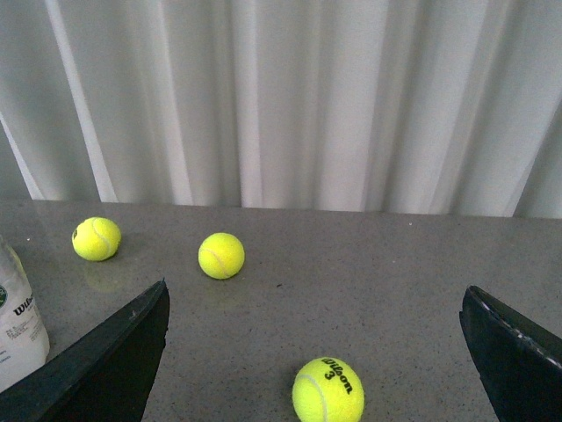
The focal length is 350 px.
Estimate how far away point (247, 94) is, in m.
0.593
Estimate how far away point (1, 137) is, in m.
0.647
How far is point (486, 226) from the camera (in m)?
0.671
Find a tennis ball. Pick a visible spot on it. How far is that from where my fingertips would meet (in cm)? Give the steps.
Where the fingertips would meet: pixel (308, 294), depth ≈ 10.0 cm
Tennis ball: pixel (328, 395), depth ≈ 30.7 cm
Forward = object depth - fingertip depth = 30.7 - 10.0 = 20.7 cm
Right of the fingertips ≈ 3.4 cm
Down from the fingertips ≈ 13.6 cm
Straight-line distance = sqrt(forward^2 + right^2 + down^2) = sqrt(20.7^2 + 3.4^2 + 13.6^2) = 25.0 cm
